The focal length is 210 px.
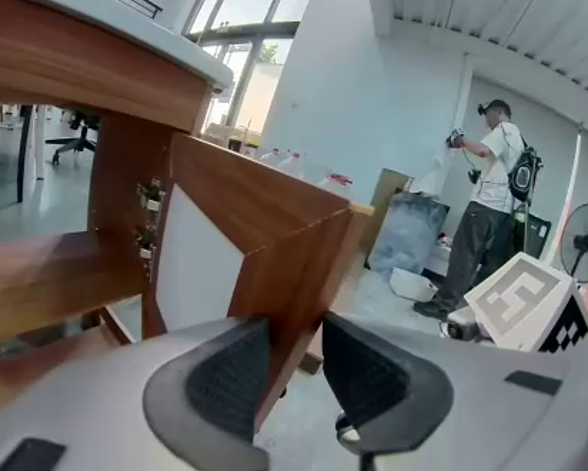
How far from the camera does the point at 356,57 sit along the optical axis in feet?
7.043

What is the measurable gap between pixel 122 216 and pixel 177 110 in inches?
10.20

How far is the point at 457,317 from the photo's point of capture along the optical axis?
149 millimetres

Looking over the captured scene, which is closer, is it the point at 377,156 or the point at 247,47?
the point at 377,156

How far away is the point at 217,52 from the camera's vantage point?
3.195 meters

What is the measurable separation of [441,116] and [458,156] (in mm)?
521

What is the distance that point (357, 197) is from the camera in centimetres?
247.7

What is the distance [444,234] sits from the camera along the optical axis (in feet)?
7.404

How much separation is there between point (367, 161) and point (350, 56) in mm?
1444

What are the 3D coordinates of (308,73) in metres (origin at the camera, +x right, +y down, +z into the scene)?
(0.207, -2.160, 2.411)

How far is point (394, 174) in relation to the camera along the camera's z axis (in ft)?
7.383

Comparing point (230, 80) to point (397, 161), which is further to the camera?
point (397, 161)

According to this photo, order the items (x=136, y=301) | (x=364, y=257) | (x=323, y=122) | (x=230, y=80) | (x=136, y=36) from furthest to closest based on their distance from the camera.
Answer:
(x=323, y=122) → (x=364, y=257) → (x=136, y=301) → (x=230, y=80) → (x=136, y=36)

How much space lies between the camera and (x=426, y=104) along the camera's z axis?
1975mm

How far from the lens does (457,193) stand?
85.71 inches

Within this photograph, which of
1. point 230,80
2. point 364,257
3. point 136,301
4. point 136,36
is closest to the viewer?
point 136,36

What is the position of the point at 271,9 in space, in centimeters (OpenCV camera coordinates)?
(-40.0, -403.1, 264.4)

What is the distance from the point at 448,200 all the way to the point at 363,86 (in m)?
1.736

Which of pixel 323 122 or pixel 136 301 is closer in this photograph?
pixel 136 301

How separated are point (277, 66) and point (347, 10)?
4.546ft

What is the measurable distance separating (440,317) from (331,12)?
12.788 ft

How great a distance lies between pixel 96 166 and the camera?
15.87 inches

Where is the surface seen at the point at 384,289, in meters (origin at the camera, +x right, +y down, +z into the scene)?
(0.736, 0.448, 1.696)
